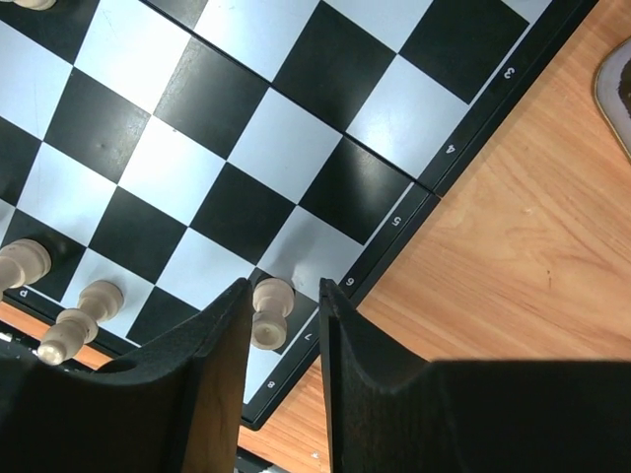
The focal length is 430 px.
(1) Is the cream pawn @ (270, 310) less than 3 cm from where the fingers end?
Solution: Yep
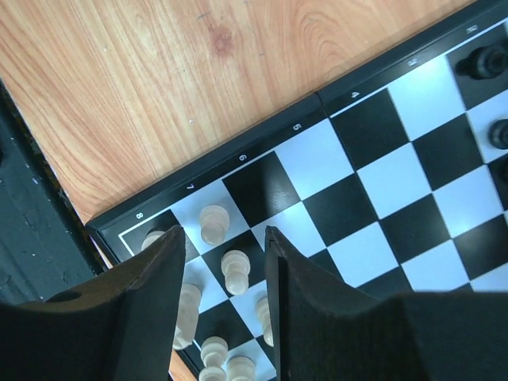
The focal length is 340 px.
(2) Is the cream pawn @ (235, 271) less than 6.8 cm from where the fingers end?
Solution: Yep
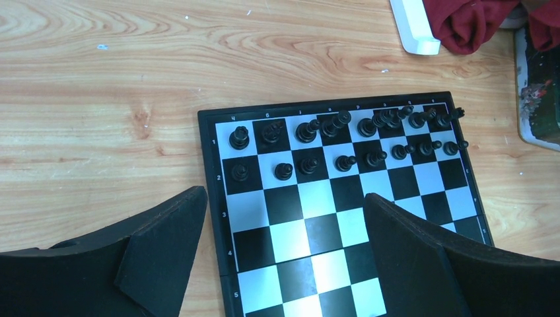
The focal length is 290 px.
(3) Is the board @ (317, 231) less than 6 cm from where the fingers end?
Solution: Nope
